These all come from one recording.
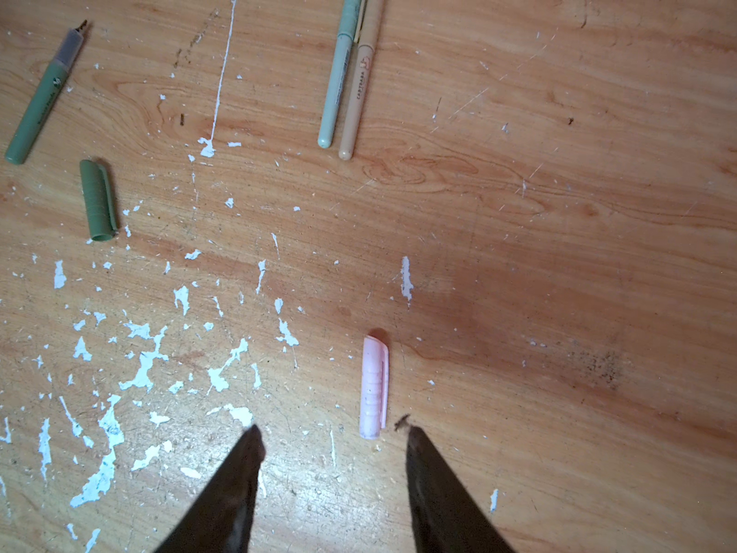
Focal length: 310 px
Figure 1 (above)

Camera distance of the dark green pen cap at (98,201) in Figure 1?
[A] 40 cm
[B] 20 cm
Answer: B
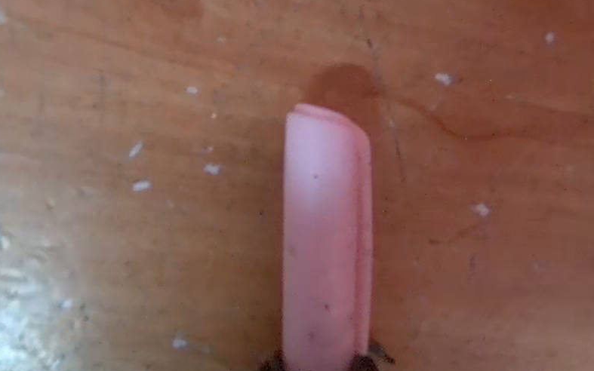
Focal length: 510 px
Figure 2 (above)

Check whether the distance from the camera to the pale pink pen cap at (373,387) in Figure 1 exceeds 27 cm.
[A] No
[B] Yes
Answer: A
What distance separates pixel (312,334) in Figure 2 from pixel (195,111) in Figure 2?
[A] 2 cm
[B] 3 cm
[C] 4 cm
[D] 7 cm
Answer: C
